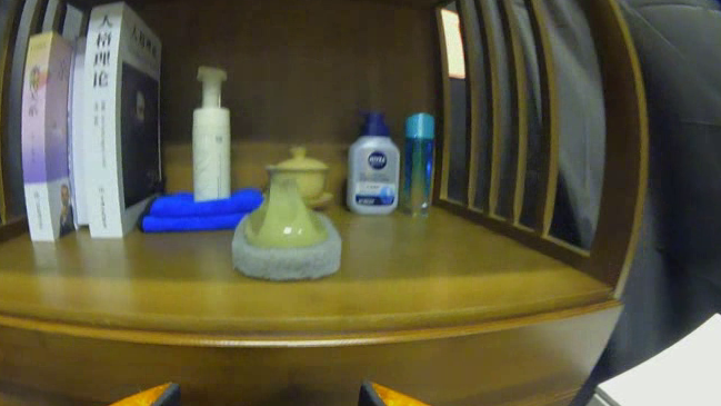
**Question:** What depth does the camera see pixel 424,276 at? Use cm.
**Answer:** 23.8 cm

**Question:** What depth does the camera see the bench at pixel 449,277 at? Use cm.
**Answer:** 24.0 cm

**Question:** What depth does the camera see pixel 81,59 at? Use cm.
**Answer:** 25.9 cm

